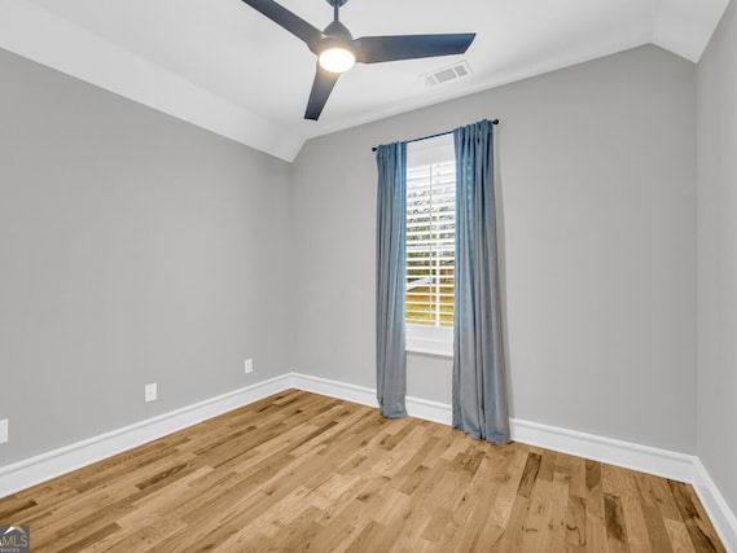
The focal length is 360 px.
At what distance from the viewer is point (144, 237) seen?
8.55 feet

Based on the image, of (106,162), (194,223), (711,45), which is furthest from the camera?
(194,223)

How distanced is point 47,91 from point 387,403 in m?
3.18

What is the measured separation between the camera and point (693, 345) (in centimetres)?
213

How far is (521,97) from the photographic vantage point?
265 cm

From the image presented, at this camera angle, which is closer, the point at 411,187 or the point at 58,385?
the point at 58,385

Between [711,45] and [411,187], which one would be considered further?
[411,187]

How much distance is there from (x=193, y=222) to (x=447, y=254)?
2113 mm

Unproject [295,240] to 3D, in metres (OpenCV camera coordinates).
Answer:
(-0.78, -0.39, 3.87)

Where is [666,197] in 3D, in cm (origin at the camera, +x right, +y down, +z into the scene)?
(177, -47, 219)

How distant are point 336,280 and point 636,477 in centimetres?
264

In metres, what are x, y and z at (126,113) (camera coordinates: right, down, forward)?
(-1.70, -1.15, 2.50)

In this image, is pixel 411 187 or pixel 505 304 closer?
pixel 505 304

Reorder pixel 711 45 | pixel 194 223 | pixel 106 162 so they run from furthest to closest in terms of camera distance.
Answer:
1. pixel 194 223
2. pixel 106 162
3. pixel 711 45

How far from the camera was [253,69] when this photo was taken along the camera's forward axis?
257cm

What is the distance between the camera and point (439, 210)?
10.0 ft

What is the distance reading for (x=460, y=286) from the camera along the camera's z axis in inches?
110

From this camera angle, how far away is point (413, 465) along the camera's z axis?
2301mm

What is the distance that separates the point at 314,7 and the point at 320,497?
2.66 meters

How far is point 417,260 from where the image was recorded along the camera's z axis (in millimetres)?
3152

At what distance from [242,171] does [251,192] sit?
0.67 feet

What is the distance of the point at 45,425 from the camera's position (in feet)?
6.88

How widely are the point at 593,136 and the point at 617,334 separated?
1293 mm
